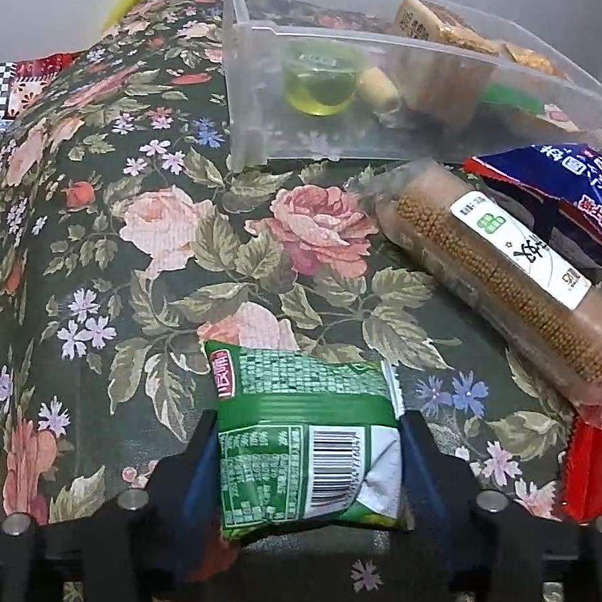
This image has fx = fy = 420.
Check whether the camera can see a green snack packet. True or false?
true
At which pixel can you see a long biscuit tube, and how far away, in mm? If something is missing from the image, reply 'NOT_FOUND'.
<503, 278>, 135 mm
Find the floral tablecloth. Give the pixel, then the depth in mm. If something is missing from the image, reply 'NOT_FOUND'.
<153, 258>, 158 mm
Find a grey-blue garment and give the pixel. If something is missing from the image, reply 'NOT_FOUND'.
NOT_FOUND
